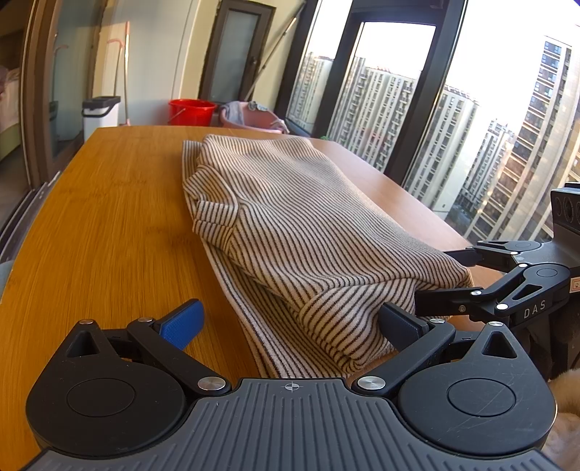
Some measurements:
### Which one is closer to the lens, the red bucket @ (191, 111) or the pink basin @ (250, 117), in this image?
The red bucket

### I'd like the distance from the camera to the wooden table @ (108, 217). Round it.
Around 8 inches

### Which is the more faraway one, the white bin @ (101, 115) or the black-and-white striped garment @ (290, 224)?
The white bin

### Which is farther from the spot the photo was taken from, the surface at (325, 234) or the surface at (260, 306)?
The surface at (325, 234)

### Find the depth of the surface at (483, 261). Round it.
Around 8 inches

